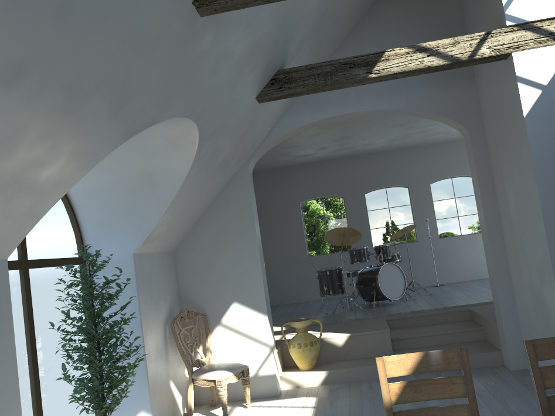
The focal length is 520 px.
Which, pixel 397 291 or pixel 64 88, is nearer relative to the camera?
pixel 64 88

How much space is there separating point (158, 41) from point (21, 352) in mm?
2668

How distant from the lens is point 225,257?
6149 mm

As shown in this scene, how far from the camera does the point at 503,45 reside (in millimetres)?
4649

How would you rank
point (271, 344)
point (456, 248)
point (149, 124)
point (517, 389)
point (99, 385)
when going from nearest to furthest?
point (149, 124) < point (99, 385) < point (517, 389) < point (271, 344) < point (456, 248)

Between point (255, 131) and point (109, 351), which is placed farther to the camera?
point (255, 131)

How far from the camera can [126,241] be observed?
510cm

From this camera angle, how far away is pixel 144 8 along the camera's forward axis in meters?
2.66

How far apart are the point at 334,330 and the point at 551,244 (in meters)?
3.29

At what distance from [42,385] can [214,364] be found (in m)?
1.90

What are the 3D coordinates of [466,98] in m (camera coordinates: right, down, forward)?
(2.15, -1.25, 5.87)

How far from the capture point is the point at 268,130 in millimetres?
6018

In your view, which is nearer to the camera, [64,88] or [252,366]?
[64,88]

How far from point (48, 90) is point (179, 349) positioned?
374 cm

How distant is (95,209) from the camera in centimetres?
505

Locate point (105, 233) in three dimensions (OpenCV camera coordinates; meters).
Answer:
(-1.69, 0.25, 5.12)

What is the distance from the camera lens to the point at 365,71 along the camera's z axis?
4.80 metres

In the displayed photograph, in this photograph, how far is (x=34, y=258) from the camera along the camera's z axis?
438 centimetres

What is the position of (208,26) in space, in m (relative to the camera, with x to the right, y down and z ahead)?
(-0.44, -1.16, 3.31)

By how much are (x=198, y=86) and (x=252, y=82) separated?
92cm

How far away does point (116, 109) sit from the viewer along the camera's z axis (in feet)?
10.2

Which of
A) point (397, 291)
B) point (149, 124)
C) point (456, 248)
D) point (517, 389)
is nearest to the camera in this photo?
point (149, 124)

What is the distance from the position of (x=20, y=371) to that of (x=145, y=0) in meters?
2.97
